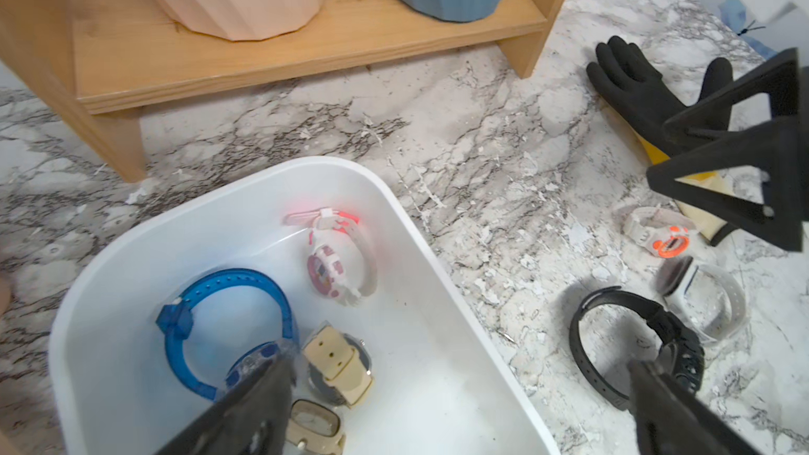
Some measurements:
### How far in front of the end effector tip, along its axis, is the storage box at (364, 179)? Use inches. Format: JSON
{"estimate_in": 5.5}

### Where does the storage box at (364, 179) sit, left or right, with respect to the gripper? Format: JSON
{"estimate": "left"}

